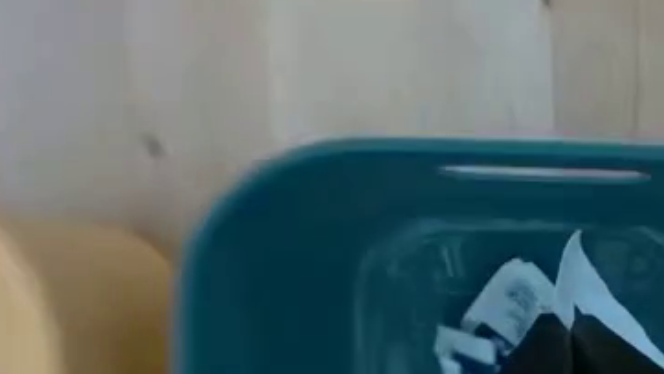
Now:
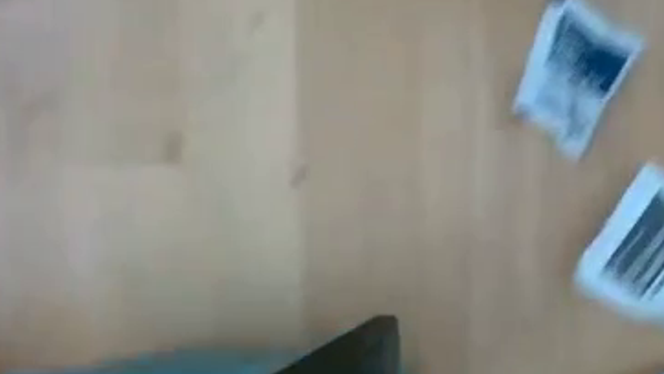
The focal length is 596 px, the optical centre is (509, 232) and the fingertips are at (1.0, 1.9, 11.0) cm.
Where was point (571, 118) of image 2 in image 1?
out of view
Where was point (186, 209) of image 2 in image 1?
[408, 39]
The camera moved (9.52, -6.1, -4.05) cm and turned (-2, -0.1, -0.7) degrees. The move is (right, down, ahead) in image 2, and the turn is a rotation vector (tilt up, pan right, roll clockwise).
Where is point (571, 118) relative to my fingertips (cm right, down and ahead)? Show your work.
Same point in image 1: out of view, so can't triangulate
Estimated depth ≈ 22.1 cm
Right of the camera = (x - centre x) * depth / focal length = (571 - 509) * 22.1 / 596 = 2.3 cm
Down from the camera = (y - centre y) * depth / focal length = (118 - 232) * 22.1 / 596 = -4.2 cm
From the fingertips = (right, down, depth) - fingertips = (2.3, -4.2, 22.1) - (1.0, 1.9, 11.0) = (1.3, -6.1, 11.1) cm
Between the fingers? no
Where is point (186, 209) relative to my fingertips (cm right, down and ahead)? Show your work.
Same point in image 1: (408, 39)
Lens distortion: small
Without the rotation = (408, 39) rotated by (2, 0.1, 0.7) degrees = (410, 15)
Shift in x = 410 - 186 = 224 px
Pixels from centre = 410 - 509 = -99 px
Depth = (focal length * move right - pixels from centre * move ahead) / shift = (596 * 9.52 - (-99) * (-4.05)) / 224 = (5673.92 - 400.95) / 224 = 5272.97 / 224 = 23.5 cm
Right of the camera ≈ -12.9 cm
Down from the camera ≈ -0.9 cm
From the fingertips = (right, down, depth) - fingertips = (-12.9, -0.9, 23.5) - (1.0, 1.9, 11.0) = (-13.9, -2.8, 12.5) cm
Between the fingers? no
